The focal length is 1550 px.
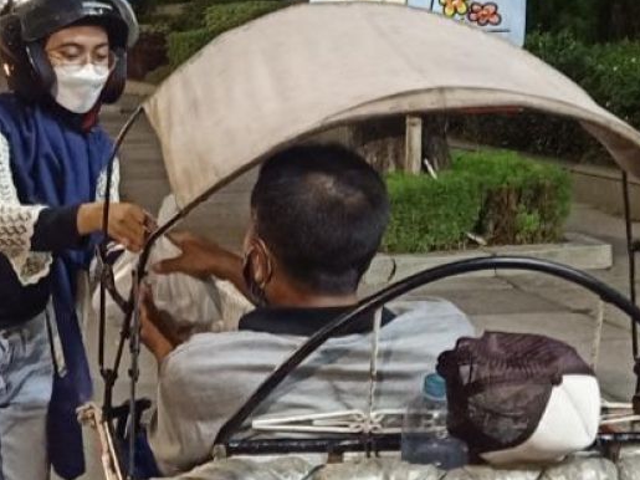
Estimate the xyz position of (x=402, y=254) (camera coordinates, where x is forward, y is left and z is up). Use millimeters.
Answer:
(10304, -547, -96)

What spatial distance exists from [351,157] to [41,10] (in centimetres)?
94

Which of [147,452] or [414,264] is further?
[414,264]

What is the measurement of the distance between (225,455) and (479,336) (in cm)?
50

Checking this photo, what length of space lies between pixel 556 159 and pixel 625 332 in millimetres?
6660

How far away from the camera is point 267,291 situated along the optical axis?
301cm

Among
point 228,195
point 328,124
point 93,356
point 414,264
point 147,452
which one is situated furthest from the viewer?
point 228,195

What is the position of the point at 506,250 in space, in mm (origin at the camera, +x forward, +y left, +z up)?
(10515, -1269, -72)

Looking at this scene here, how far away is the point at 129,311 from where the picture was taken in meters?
3.30

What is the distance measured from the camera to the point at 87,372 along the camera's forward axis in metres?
3.83

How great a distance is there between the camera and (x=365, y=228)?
115 inches

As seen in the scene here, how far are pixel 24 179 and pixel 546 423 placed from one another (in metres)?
1.64

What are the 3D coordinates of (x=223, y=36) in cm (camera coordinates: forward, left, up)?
(334, 21, 43)

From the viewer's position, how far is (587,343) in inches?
333

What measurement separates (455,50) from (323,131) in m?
0.35

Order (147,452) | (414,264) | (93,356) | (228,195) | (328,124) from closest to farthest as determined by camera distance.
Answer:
(328,124) → (147,452) → (93,356) → (414,264) → (228,195)

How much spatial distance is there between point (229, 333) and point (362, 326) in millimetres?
246

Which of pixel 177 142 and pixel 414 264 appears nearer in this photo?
pixel 177 142

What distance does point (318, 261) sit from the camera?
292cm

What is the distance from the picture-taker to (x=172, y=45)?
28.0 metres

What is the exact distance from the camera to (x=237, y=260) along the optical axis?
11.7 ft

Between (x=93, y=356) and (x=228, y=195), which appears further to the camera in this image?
(x=228, y=195)

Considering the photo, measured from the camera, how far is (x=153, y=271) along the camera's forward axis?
353cm
